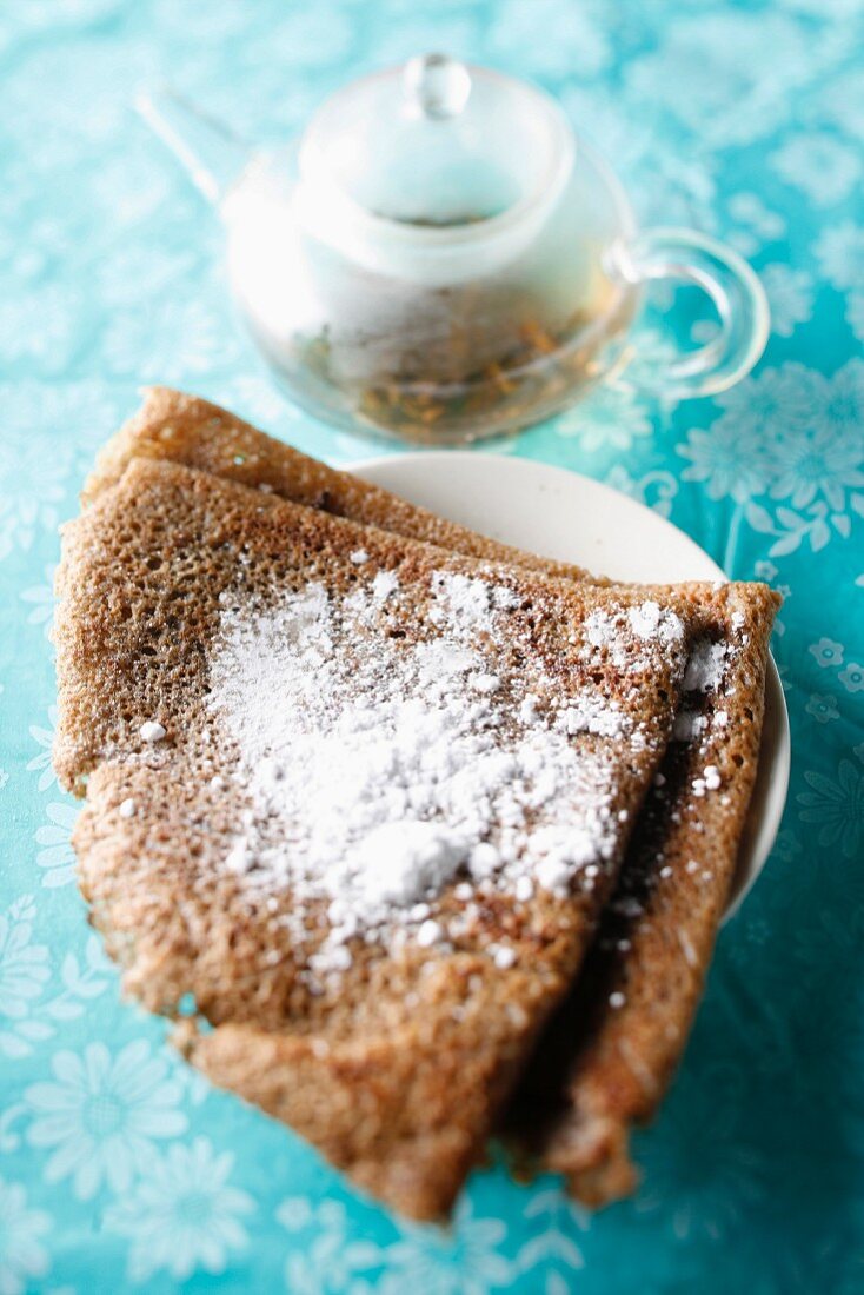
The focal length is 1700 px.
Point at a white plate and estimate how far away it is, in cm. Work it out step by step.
Position in the image: (596, 548)
Edges: (456, 451), (786, 789)
Apparent span = √((786 − 456)² + (789 − 451)²) = 472 px
Real span ≈ 12.7 cm
Depth = focal length × real span ÷ apparent span = 1700 × 12.7 ÷ 472 = 45.7 cm
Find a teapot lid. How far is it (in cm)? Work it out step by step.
Position in the image: (437, 145)
Edges: (301, 145), (575, 145)
Apparent span = 575 − 301 = 274 px
Real span ≈ 7.4 cm
Depth = focal length × real span ÷ apparent span = 1700 × 7.4 ÷ 274 = 45.9 cm
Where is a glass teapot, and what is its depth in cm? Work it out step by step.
Position in the image: (452, 257)
Edges: (146, 117), (763, 339)
Apparent span = √((763 − 146)² + (339 − 117)²) = 656 px
Real span ≈ 18.1 cm
Depth = focal length × real span ÷ apparent span = 1700 × 18.1 ÷ 656 = 46.9 cm
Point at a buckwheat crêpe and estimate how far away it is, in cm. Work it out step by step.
Position in the image: (656, 875)
Edges: (164, 389), (669, 1075)
Apparent span = √((669 − 164)² + (1075 − 389)²) = 852 px
Real span ≈ 19.1 cm
Depth = focal length × real span ÷ apparent span = 1700 × 19.1 ÷ 852 = 38.1 cm
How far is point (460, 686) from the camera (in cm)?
40.8
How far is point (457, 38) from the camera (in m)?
0.608
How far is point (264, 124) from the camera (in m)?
0.583
